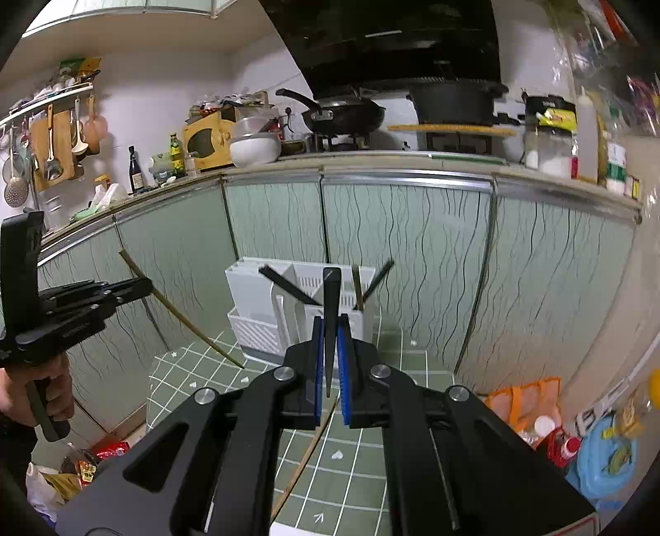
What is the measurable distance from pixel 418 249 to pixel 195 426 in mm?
622

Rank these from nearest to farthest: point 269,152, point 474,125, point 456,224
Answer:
point 456,224 → point 474,125 → point 269,152

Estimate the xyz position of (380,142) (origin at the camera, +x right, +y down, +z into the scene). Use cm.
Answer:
(25.0, -56.9, 107.4)

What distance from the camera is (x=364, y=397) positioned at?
7.3 centimetres

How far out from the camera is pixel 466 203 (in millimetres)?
496

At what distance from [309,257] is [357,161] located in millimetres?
347

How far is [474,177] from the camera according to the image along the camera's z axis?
0.462 m

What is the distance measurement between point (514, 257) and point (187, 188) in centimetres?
100.1

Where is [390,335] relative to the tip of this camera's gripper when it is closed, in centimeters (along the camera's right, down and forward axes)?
(12.9, 11.0, 36.6)

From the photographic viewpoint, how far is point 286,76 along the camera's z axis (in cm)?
114.0

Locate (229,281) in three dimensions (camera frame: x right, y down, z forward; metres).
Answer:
(-0.166, 0.030, 0.409)

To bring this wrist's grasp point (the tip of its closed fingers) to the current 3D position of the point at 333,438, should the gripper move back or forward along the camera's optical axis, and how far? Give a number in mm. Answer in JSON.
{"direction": "forward", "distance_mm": 175}

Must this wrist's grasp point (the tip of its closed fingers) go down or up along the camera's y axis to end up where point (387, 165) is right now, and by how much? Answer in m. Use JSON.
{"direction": "up", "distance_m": 0.272}

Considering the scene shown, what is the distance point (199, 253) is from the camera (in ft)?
2.850

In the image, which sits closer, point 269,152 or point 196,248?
point 269,152

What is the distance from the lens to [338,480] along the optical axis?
9.54 inches

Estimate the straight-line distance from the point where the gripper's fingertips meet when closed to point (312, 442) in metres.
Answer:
0.277

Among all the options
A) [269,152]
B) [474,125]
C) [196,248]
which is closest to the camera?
[474,125]

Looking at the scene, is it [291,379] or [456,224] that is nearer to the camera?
[291,379]

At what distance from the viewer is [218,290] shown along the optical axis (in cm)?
97.6

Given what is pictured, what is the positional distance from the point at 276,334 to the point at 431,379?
0.277 m

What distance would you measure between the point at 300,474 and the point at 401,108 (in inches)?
49.69

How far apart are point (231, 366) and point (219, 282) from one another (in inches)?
23.81

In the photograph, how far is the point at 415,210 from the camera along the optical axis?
1.877 ft

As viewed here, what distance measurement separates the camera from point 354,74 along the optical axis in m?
0.902

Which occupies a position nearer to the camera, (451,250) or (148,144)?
(451,250)

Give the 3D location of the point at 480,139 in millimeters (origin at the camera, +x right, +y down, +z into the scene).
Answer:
(505, -410, 651)
